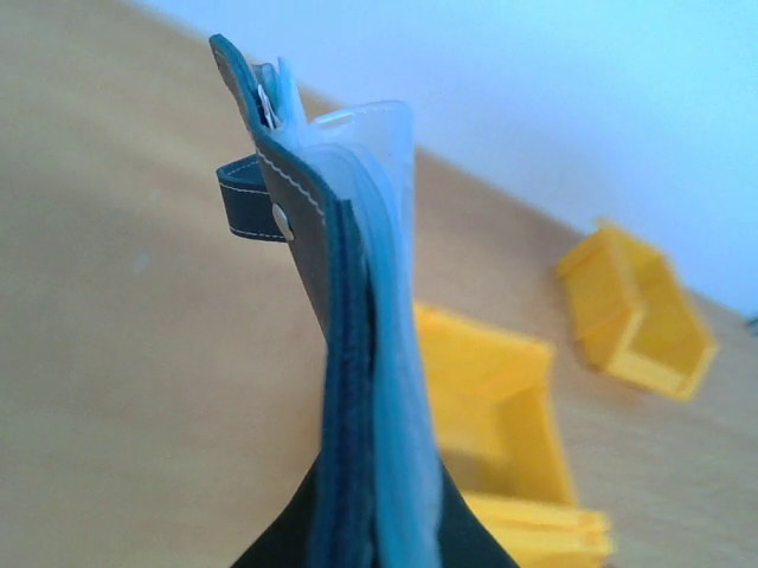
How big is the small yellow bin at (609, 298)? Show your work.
Real size ≈ 19.2 cm
Edge pixels: (586, 239), (680, 399)
Size in the image = √((680 − 586)² + (399 − 239)²) = 186 px
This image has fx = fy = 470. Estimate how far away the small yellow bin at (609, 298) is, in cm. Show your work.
Distance from the camera = focal length × real size ÷ size in the image = 470 × 19.2 ÷ 186 = 48.5 cm
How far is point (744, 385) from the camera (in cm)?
63.8
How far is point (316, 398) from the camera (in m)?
0.300
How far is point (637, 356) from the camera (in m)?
0.445
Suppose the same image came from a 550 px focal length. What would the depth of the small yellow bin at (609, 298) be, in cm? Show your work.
Distance from the camera = focal length × real size ÷ size in the image = 550 × 19.2 ÷ 186 = 56.8 cm
